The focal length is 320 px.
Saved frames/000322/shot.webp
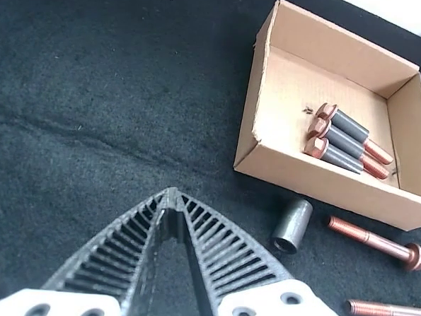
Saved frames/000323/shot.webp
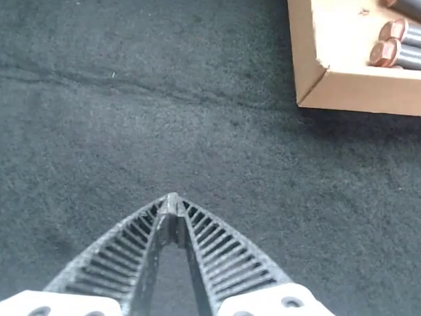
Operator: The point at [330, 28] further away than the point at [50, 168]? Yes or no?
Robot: Yes
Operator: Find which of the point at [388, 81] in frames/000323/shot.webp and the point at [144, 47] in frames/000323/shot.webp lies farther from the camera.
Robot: The point at [144, 47] in frames/000323/shot.webp
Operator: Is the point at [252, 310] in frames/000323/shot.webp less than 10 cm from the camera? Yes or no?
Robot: Yes
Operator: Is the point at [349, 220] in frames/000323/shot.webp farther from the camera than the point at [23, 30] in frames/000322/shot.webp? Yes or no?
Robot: No
